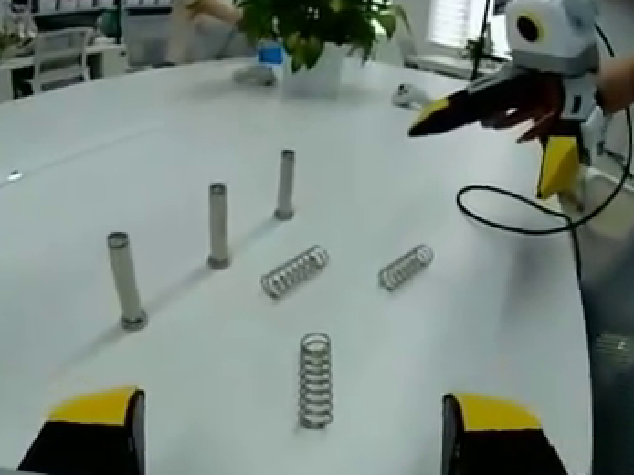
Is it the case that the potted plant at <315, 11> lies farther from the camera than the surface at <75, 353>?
yes
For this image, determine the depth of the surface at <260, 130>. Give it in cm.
55.4 cm
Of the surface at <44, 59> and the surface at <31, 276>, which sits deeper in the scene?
the surface at <44, 59>
